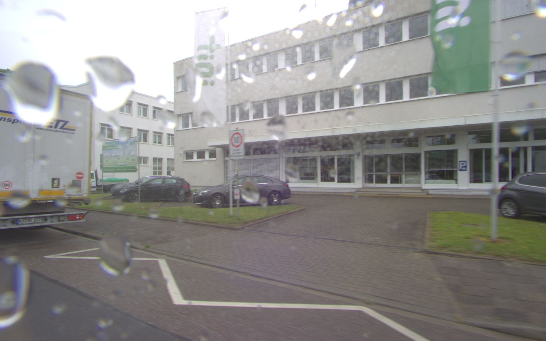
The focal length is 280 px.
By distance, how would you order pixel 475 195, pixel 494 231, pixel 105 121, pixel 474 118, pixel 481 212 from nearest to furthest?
pixel 494 231
pixel 481 212
pixel 474 118
pixel 475 195
pixel 105 121

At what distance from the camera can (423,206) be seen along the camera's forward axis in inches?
481

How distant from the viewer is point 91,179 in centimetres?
781

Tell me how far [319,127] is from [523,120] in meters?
11.2

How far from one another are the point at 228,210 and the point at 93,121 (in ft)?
17.7

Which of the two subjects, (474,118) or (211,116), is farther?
(474,118)

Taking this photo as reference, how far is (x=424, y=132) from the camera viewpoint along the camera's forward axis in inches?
666

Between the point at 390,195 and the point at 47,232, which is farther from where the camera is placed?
the point at 390,195

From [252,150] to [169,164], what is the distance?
24964 millimetres

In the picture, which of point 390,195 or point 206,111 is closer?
point 206,111

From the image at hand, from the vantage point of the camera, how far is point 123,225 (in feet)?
28.7

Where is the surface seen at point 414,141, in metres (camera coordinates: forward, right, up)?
(21.46, 10.84, 2.52)

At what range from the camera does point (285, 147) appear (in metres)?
22.2

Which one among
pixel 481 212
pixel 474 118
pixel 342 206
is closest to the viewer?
pixel 481 212

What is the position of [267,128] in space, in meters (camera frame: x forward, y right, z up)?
(22.72, -0.45, 3.72)

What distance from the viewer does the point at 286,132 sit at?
19.8 m

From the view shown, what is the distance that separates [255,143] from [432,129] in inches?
476

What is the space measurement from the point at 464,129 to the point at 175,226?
15.8 meters

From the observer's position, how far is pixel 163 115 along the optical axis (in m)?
43.0

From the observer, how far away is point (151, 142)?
134 ft

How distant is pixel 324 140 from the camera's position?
20057mm

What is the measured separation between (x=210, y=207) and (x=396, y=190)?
11.6 meters

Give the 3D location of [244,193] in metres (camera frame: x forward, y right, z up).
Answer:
(12.85, -1.30, -0.81)
